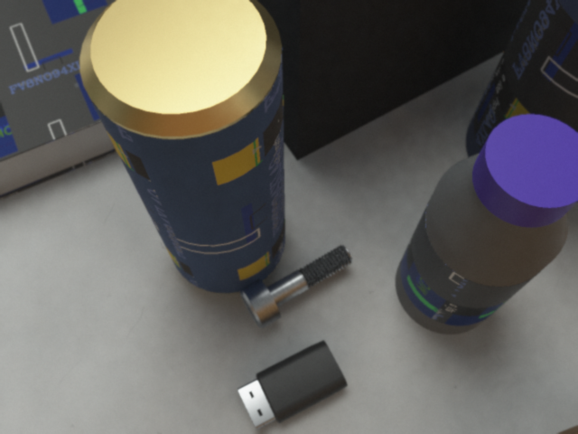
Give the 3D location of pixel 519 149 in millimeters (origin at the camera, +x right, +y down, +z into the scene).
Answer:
(65, -19, 164)

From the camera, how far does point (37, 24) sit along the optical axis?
0.29 metres

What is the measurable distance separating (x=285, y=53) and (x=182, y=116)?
0.334ft

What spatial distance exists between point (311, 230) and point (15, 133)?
141 millimetres

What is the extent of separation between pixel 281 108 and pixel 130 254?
0.13 m

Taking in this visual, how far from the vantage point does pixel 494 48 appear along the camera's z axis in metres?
0.31

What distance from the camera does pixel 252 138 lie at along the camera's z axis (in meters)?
0.16

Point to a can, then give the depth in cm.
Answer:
(197, 128), 14.3 cm

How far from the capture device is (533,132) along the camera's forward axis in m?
0.17

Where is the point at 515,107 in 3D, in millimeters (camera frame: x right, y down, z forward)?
(92, -44, 237)

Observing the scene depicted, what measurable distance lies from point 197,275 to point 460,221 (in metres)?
0.11

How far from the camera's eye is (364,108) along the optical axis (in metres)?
0.28

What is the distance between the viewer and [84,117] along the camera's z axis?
0.27 meters

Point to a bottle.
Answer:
[490,225]

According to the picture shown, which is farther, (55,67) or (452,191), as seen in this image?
(55,67)

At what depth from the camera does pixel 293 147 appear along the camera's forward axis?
0.28 metres

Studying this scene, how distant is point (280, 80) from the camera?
0.16m

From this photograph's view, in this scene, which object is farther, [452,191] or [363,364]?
[363,364]

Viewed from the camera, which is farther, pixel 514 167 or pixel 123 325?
pixel 123 325
